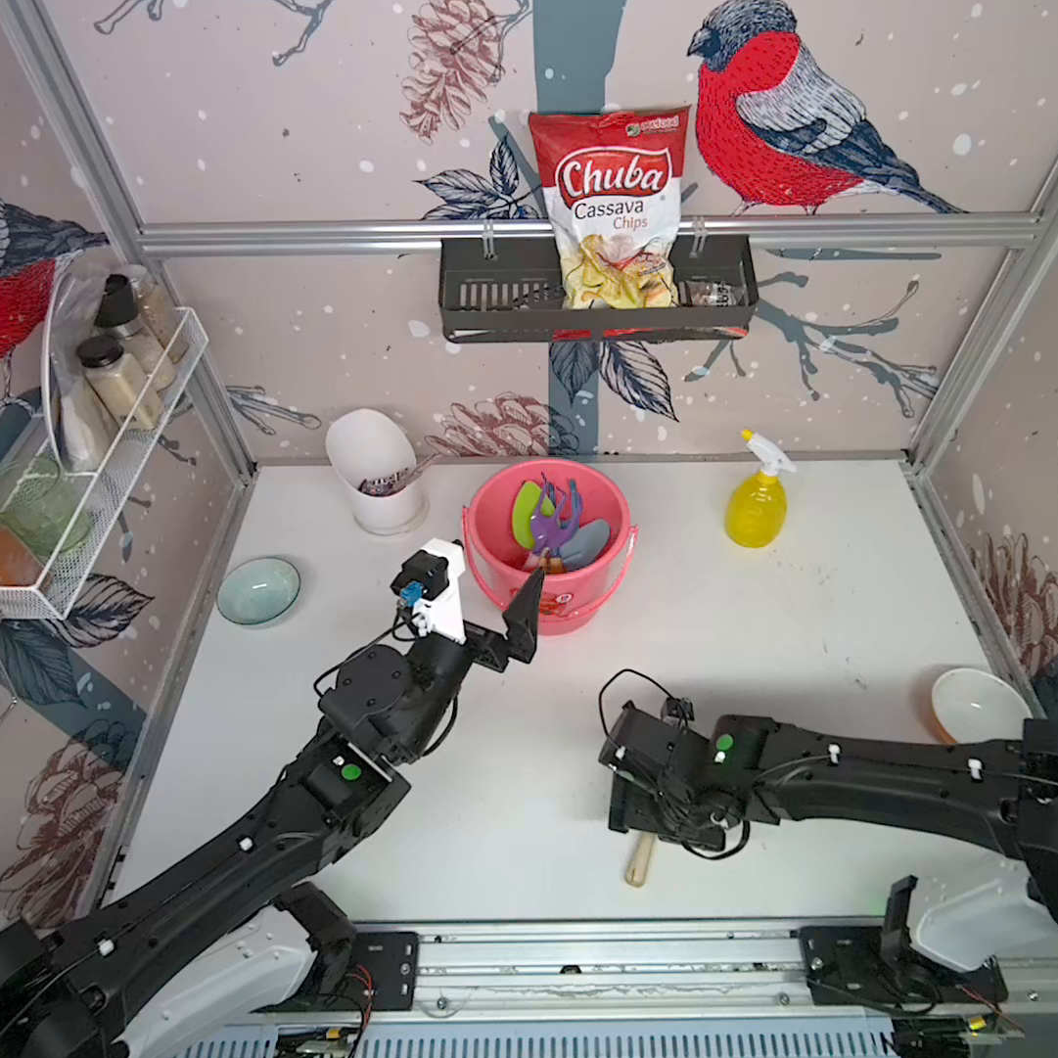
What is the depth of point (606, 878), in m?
0.803
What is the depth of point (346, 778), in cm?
57.5
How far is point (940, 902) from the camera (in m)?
0.606
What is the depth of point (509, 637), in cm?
64.3
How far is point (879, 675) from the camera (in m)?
0.964
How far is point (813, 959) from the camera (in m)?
0.748
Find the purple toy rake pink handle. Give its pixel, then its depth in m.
(559, 511), 0.979 m
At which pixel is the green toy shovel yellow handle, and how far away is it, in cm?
(522, 511), 99.8 cm
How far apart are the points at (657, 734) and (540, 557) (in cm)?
38.5
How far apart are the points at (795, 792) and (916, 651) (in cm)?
56.3
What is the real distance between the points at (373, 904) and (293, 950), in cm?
20.8
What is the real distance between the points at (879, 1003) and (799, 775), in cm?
31.6
